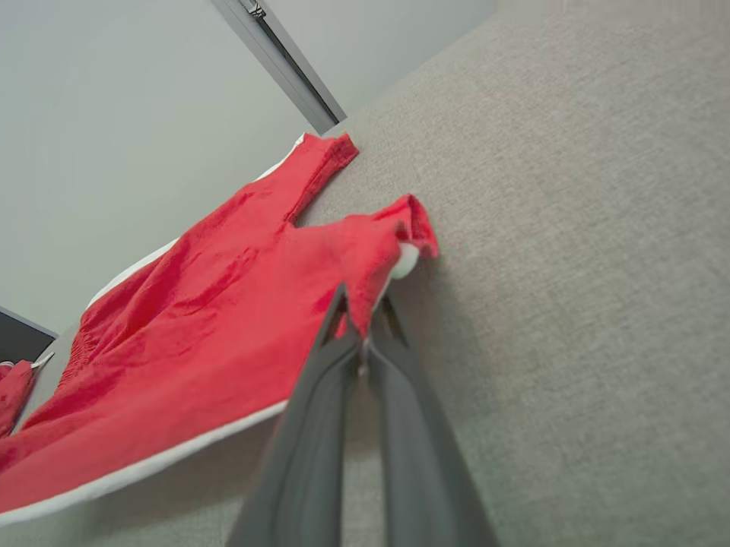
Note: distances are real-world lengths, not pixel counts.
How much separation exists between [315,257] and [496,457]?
11.5 centimetres

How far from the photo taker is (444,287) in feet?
0.551

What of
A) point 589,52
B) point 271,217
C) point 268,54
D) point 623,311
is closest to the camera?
point 623,311

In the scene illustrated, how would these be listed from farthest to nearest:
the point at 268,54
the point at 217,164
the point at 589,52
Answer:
the point at 217,164 → the point at 268,54 → the point at 589,52

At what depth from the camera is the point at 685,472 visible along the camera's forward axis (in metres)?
0.092

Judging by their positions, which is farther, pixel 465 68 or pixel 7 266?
pixel 7 266

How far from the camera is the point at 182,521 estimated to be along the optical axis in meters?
0.181

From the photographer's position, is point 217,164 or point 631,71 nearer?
point 631,71

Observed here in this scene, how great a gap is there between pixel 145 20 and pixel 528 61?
1.961ft

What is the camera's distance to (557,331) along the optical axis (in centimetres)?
13.0

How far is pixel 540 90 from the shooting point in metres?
0.212

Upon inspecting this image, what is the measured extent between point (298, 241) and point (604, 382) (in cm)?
15.1

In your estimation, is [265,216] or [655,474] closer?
[655,474]

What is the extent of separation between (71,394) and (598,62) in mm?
370

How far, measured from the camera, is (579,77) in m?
0.199

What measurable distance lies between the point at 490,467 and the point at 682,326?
2.91 inches

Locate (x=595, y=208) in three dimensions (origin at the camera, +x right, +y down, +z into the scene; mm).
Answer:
(93, -26, 148)

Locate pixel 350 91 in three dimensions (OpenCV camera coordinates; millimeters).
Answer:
(-24, -319, 645)

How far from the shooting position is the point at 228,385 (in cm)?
15.5

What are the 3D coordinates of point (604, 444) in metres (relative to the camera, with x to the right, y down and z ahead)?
(0.069, 0.050, 0.105)

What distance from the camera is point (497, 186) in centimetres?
18.5

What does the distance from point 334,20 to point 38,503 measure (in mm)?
651

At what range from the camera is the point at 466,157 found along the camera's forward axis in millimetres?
212
